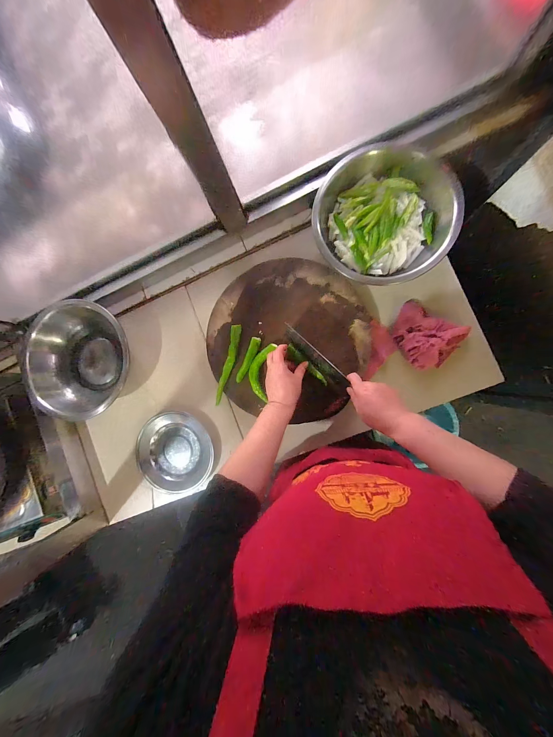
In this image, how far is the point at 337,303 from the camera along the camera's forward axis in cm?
55.5

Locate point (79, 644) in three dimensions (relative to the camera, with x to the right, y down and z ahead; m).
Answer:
(-0.464, 0.651, 0.590)

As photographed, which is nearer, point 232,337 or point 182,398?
point 232,337

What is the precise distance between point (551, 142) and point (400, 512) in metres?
0.598

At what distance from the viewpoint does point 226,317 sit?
1.940 feet

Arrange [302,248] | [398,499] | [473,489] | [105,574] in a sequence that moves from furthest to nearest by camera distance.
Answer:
[105,574] > [302,248] > [473,489] > [398,499]

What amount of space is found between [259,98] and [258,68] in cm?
14.6

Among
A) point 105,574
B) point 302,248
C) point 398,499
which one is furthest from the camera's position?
point 105,574

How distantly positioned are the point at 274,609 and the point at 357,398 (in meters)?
0.325

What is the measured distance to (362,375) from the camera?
22.07 inches

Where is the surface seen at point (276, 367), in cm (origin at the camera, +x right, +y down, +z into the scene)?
(0.0, -0.2, 50.2)

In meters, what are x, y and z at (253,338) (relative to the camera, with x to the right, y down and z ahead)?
(-0.053, -0.068, 0.577)

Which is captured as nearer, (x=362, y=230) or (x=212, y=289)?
(x=362, y=230)

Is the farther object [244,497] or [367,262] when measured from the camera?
[367,262]

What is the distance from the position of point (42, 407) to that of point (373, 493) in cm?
73.9

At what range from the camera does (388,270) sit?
0.561 metres

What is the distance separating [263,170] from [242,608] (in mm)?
2341

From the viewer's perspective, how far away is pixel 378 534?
9.01 inches

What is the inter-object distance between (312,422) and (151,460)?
42.0 centimetres

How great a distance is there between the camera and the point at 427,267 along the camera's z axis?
1.688 feet

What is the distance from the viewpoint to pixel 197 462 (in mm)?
641

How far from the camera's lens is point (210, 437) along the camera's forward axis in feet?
2.040

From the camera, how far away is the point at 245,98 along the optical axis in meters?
1.869
